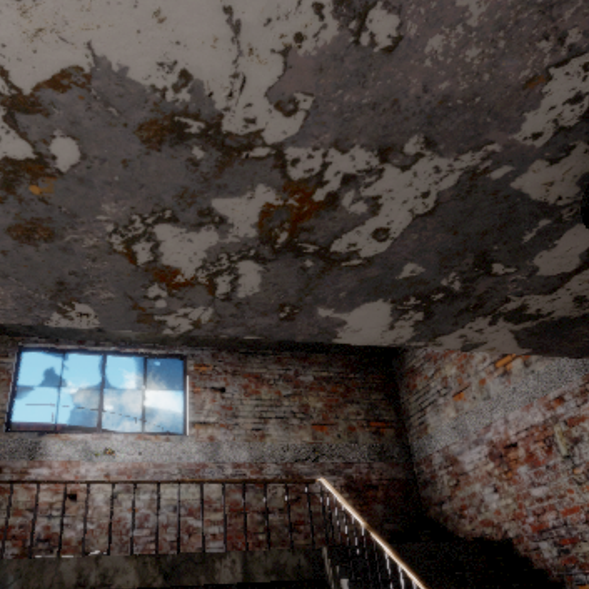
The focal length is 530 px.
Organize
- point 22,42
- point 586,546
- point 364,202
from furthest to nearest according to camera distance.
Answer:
1. point 586,546
2. point 364,202
3. point 22,42

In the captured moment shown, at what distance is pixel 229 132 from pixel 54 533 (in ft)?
20.6

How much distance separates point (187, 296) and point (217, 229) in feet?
2.56

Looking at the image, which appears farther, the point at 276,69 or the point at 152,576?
the point at 152,576

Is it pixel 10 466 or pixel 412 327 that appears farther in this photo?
pixel 10 466

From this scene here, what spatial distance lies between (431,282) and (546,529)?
3.98 m

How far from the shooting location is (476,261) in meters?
3.81

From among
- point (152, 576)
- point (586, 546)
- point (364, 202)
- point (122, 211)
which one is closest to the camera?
point (122, 211)

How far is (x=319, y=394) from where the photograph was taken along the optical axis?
8945 millimetres

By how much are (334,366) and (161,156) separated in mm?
7082

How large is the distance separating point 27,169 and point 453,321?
3390mm

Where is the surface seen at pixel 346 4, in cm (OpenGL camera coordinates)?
(19, 111, -214)

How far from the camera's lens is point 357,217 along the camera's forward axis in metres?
3.26

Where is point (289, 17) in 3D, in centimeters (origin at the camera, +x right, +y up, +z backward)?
(-3, 107, -215)

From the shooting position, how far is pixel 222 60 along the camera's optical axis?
2.27 m

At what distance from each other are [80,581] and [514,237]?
507cm

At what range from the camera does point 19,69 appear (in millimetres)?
2167

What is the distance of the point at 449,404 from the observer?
8086 mm

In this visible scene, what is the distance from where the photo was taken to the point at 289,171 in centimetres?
286

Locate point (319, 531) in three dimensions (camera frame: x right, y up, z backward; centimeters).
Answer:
(35, -350, -774)

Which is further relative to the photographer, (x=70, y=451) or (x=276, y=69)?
(x=70, y=451)

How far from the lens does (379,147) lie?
9.18ft

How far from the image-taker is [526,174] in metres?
3.11
